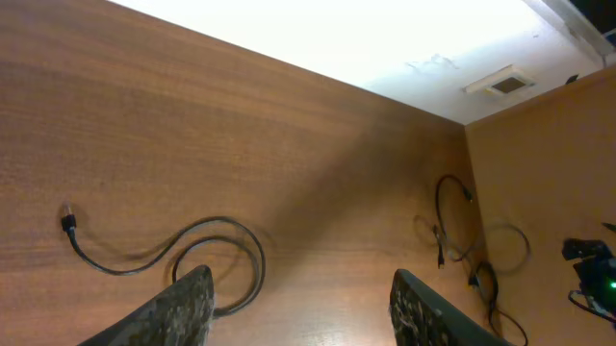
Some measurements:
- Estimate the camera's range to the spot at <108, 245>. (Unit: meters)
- 0.435 meters.
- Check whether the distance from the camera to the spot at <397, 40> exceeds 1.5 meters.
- No.
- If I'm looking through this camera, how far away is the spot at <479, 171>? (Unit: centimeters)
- 102.1 centimeters.
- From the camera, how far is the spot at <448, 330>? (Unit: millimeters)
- 62 millimeters.
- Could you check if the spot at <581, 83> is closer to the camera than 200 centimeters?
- Yes.
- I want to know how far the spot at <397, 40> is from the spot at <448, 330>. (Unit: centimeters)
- 68.0 centimeters.
